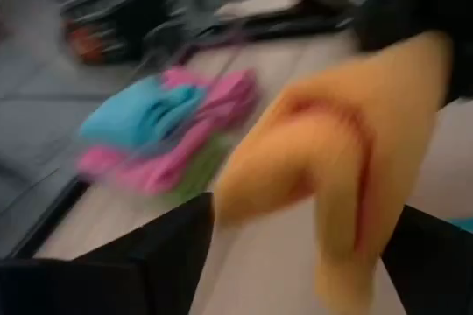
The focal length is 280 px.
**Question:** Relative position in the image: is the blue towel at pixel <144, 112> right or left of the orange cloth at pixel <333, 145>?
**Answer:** Left

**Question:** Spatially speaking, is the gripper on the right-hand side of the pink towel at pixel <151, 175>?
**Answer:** Yes

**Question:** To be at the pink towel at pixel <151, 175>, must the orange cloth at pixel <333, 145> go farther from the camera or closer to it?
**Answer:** Farther

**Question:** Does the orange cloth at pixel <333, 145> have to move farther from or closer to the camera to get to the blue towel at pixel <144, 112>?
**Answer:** Farther

